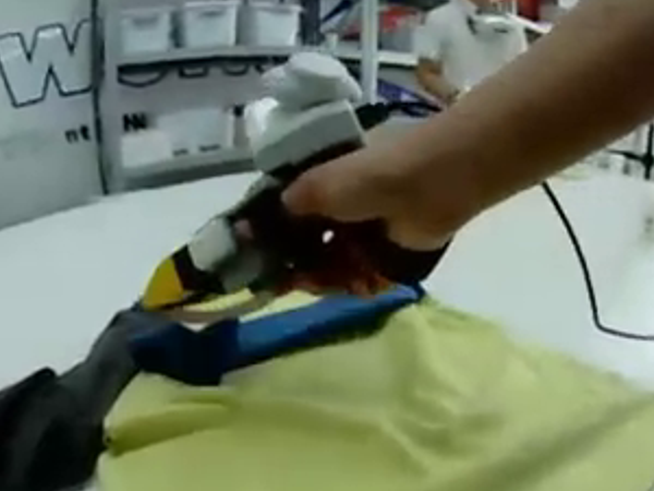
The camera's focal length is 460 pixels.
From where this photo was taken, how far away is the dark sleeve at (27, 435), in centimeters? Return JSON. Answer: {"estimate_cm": 21.8}
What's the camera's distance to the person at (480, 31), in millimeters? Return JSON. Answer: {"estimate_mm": 1696}
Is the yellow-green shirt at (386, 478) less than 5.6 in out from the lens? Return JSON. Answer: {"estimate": false}
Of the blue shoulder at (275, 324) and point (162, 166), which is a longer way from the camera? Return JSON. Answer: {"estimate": "point (162, 166)"}
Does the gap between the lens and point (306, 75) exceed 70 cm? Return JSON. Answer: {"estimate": false}
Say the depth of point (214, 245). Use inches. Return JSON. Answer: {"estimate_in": 10.4}
